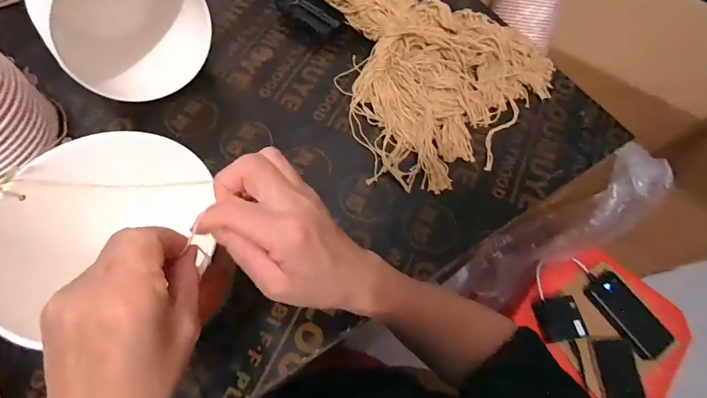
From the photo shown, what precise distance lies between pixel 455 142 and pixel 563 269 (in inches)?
18.59

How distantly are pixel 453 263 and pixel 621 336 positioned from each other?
0.536 metres

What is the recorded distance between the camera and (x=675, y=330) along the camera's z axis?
72.3 cm

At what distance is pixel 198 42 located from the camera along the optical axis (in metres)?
0.468

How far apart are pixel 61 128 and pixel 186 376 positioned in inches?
13.63

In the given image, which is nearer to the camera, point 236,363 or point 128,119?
point 236,363

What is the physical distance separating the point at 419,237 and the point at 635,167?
1.665ft

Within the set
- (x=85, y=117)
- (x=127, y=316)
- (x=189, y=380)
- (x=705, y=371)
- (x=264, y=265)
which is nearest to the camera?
(x=127, y=316)

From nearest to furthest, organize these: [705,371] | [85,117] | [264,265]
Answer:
[264,265]
[85,117]
[705,371]

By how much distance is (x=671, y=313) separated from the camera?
2.441 ft

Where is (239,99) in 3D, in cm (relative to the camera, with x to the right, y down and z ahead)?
(-15.3, -13.3, 49.4)

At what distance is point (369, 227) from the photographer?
42.1cm

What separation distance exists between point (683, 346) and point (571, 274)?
0.223m

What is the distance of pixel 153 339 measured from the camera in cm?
19.0

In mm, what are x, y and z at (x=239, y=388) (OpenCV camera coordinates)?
(-107, 177, 345)

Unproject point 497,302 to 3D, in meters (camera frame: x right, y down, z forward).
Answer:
(0.312, 0.226, 0.804)

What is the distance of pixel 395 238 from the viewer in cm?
42.1

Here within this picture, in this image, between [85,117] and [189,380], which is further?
[85,117]

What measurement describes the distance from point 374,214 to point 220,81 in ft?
0.914

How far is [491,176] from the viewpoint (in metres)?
0.460

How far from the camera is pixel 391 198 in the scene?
1.445 feet

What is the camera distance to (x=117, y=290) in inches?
7.18

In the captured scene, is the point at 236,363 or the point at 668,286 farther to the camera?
the point at 668,286
